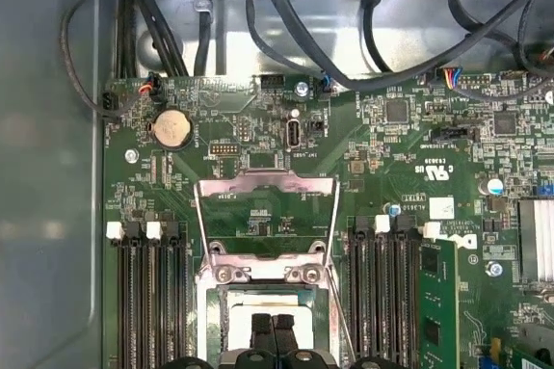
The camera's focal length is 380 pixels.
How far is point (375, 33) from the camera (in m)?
0.22
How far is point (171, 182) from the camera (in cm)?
21.0
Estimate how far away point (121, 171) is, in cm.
21.2
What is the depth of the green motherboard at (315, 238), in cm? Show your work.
Real span ≈ 21.8 cm
Edge pixels: (107, 237), (521, 240)
Span in pixels = √((521 - 107)² + (240 - 237)²) = 414 px
Depth = focal length · real span / span in pixels = 380 · 21.8 / 414 = 20.0 cm
